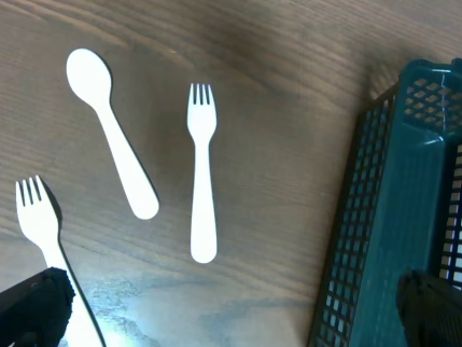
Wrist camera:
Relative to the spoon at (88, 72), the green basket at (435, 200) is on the right in the image.
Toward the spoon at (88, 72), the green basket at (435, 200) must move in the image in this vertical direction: up.
